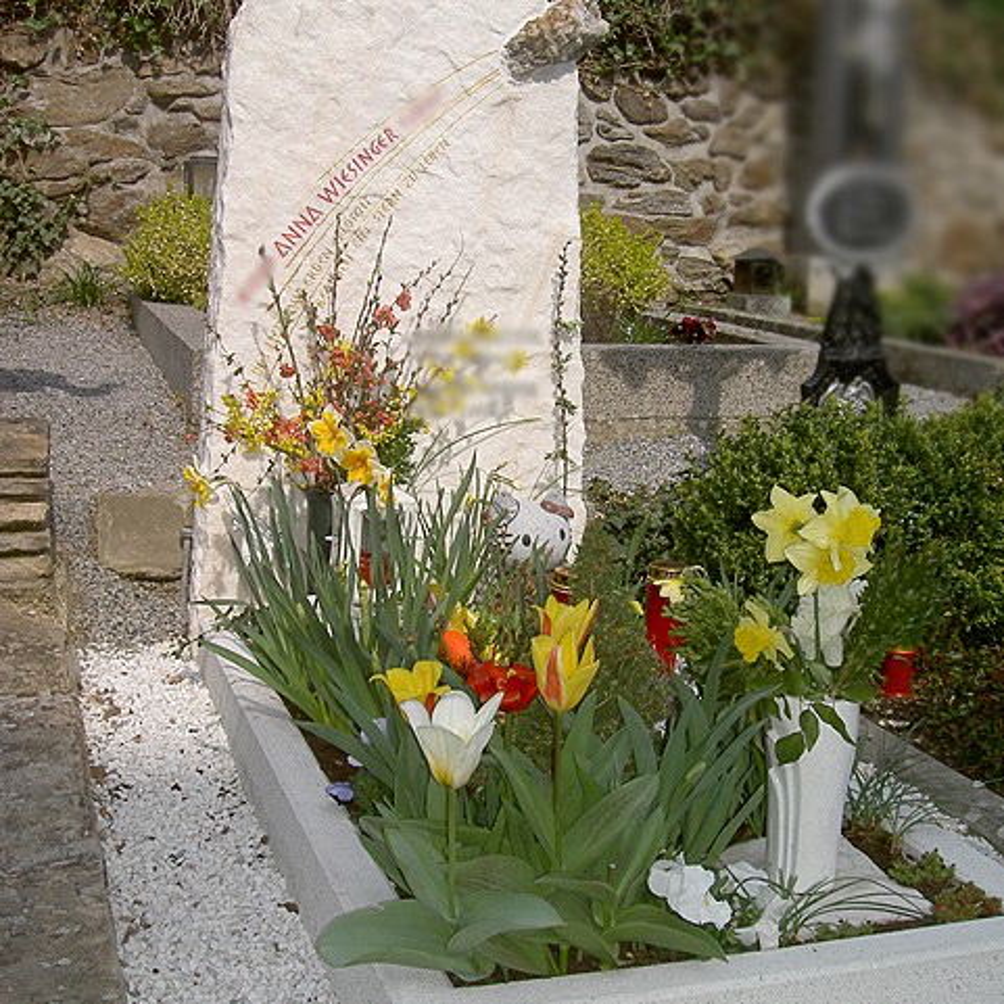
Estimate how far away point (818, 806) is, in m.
2.188
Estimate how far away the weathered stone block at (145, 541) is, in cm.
454.3
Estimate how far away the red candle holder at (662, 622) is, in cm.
337.8
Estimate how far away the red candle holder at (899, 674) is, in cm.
332.8
